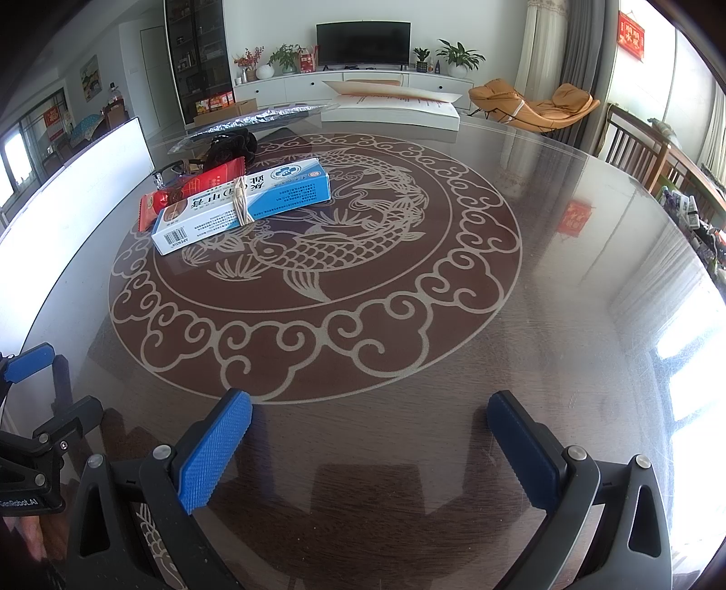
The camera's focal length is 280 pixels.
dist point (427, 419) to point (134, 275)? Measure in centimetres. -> ~22.8cm.
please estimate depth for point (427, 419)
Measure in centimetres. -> ~11.1cm.
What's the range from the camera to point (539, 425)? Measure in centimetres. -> ~7.7cm.
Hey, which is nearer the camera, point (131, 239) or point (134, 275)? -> Point (134, 275).
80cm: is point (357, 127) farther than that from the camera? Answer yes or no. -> No.
